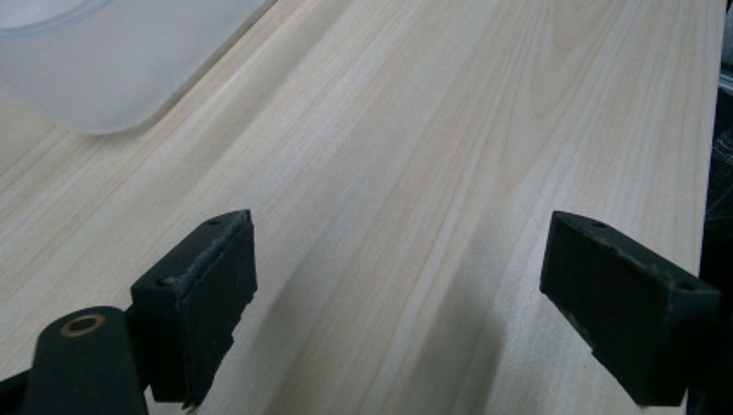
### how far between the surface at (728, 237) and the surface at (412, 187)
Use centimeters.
18.2 cm

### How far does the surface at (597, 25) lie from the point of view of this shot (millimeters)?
183 mm

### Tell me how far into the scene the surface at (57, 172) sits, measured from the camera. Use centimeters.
13.1 cm

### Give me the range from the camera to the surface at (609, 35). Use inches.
7.1 in

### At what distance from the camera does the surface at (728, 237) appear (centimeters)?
19.4 cm

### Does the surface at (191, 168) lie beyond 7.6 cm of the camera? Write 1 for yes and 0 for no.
1

